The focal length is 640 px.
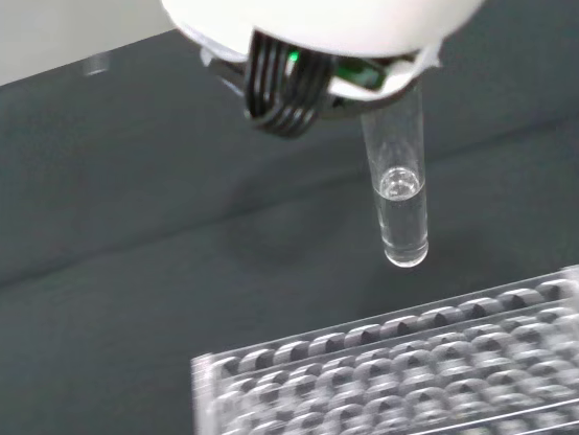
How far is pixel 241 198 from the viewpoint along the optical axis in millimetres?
608

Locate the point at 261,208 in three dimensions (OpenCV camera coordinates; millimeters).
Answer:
(-26, -8, 593)

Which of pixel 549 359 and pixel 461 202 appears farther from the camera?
pixel 461 202

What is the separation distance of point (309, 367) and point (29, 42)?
2.043 feet

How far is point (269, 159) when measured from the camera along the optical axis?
630 millimetres

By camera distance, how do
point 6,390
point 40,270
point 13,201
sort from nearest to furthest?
point 6,390, point 40,270, point 13,201

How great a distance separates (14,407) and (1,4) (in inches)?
20.39

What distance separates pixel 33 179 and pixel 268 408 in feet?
1.345

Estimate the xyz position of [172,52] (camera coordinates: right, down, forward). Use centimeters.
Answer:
(-14.2, -20.1, 78.6)

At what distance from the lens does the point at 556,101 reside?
578mm

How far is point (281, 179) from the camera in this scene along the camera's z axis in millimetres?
610

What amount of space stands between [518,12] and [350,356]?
420 mm

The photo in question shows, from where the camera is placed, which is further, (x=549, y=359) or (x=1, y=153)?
(x=1, y=153)

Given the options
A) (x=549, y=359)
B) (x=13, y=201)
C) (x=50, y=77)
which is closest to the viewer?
(x=549, y=359)

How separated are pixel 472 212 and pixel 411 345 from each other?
136 millimetres

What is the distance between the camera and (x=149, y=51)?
2.632ft

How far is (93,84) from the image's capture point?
2.599 ft

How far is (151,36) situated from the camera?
841 millimetres

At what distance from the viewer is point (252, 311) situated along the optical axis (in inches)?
20.77

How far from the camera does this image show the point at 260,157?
635 mm

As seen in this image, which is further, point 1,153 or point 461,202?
point 1,153

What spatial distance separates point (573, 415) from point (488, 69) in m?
0.346

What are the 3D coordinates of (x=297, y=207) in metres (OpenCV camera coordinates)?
(0.007, -0.009, 0.583)
